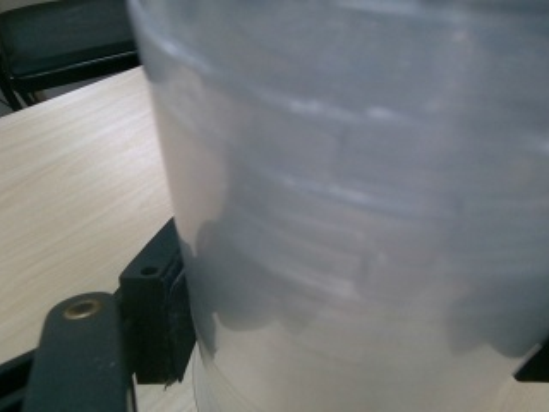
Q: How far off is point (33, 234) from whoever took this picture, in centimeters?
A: 24.8
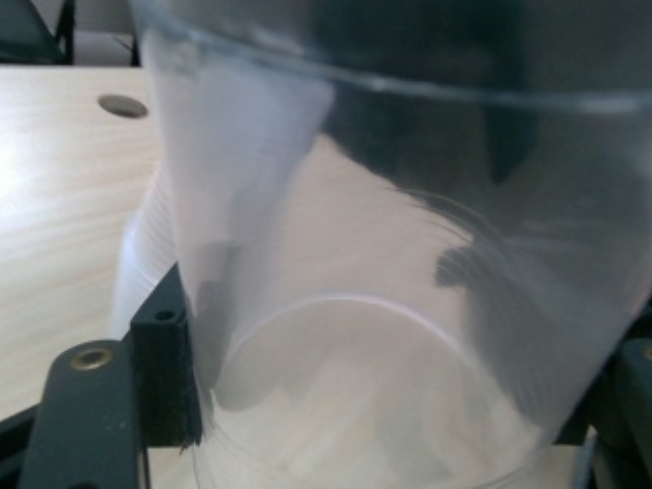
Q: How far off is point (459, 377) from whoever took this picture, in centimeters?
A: 6.4
